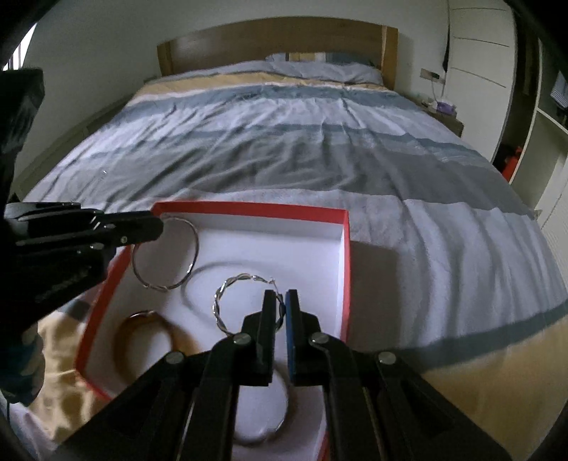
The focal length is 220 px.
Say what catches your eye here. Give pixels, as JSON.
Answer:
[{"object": "thin silver hoop", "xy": [165, 254]}, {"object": "bedside table", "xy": [454, 125]}, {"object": "brown bangle", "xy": [142, 332]}, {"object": "twisted silver hoop", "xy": [222, 301]}, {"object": "wooden headboard", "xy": [277, 39]}]

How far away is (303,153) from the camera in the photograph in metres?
0.33

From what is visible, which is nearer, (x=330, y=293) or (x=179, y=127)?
(x=330, y=293)

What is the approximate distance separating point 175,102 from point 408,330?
45.33 inches

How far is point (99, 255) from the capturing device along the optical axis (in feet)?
0.24

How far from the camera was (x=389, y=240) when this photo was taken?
199mm

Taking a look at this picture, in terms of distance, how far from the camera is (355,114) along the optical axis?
0.50 metres

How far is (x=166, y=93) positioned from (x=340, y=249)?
1.38 meters

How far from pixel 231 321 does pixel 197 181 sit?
215mm

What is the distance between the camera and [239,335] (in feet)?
0.26

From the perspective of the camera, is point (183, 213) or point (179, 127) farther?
point (179, 127)

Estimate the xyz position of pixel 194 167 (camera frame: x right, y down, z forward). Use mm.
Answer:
(-141, -118, 325)

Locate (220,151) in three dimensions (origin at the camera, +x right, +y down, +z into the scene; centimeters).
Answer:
(-10.6, -15.5, 35.4)

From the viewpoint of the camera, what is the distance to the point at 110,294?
0.506ft

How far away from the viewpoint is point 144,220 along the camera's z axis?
0.13m

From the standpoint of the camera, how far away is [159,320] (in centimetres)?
16.2

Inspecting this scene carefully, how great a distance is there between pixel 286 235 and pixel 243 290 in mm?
68
